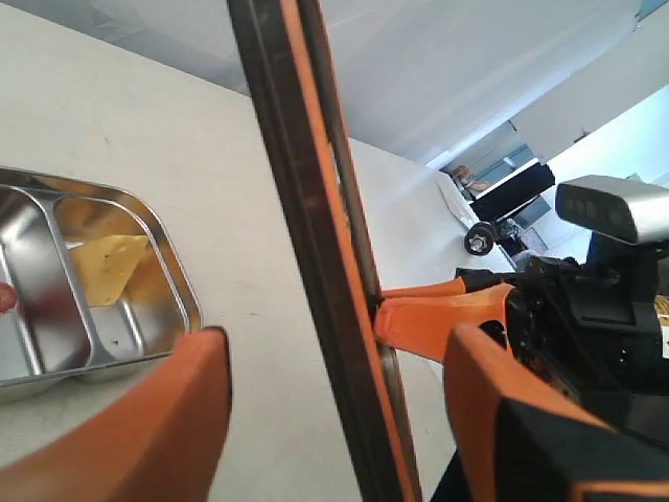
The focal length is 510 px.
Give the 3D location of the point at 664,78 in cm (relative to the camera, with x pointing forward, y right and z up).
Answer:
(348.2, 222.1, 99.4)

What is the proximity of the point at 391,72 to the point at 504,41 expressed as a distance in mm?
410

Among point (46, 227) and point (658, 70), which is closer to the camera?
point (46, 227)

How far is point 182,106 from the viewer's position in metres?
0.742

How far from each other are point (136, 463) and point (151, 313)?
0.383 meters

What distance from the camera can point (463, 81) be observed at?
1534mm

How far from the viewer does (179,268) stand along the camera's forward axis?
16.96 inches

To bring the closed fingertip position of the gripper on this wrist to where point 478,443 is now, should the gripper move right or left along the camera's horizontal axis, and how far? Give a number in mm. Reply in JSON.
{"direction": "right", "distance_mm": 26}

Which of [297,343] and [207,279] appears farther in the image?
[297,343]

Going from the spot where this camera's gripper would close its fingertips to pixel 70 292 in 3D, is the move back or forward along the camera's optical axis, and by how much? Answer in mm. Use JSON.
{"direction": "forward", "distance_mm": 233}

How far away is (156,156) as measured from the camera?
0.613 m

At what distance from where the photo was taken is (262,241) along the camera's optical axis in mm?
692

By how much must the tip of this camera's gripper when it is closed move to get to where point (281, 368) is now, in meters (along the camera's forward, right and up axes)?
(0.436, -0.057, -0.120)

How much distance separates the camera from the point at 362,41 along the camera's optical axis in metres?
1.115

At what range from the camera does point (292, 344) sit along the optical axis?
597mm

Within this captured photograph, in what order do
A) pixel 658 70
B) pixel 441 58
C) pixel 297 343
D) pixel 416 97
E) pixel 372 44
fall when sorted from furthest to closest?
pixel 658 70, pixel 416 97, pixel 441 58, pixel 372 44, pixel 297 343

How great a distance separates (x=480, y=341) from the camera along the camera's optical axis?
105 mm

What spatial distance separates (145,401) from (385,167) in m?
1.476

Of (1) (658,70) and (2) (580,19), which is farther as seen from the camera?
(1) (658,70)

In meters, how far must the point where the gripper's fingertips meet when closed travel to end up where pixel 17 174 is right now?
0.334

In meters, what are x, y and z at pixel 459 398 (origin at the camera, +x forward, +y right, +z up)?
(0.109, 0.027, -0.036)

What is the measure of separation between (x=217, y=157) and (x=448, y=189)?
5.051ft

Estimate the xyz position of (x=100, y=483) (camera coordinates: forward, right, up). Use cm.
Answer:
(6.2, -2.7, -3.0)

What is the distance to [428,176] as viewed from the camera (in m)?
2.037

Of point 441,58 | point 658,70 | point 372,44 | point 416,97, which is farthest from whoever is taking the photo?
point 658,70

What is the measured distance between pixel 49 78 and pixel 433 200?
4.651 ft

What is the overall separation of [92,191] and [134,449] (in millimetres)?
385
